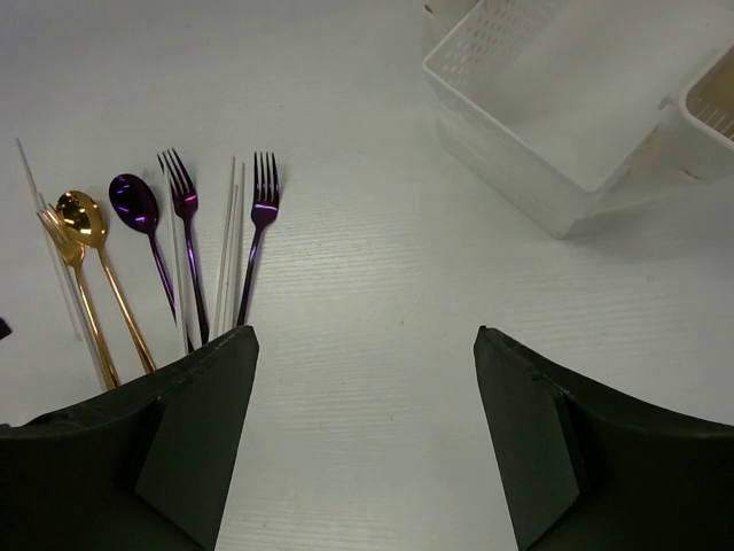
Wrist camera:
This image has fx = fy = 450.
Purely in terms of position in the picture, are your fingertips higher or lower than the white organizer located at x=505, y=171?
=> Lower
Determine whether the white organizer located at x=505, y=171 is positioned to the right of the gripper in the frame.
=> Yes
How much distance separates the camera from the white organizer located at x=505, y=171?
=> 0.284 metres
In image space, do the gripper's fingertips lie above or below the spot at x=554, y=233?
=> Below
